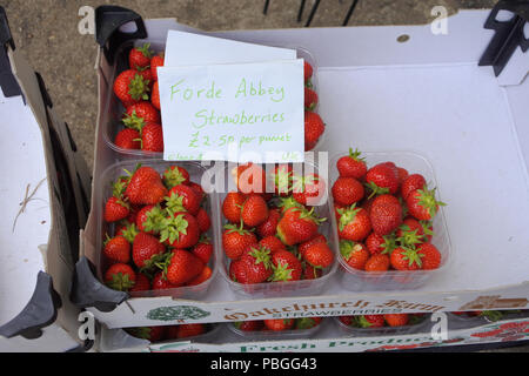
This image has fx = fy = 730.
**Checking: how far is the white paper sign at pixel 234,112 from my camera right now?**
706 mm

**Tell me if the strawberry at pixel 298,226 would slide into a 53 mm opening without touching the sides.**
Yes

**Measure the white paper sign at pixel 234,112 for me, longest side.**
137 mm

**How far do you reckon the clear plastic punnet at pixel 437,239 is from the strawberry at pixel 298,226?**
137 mm

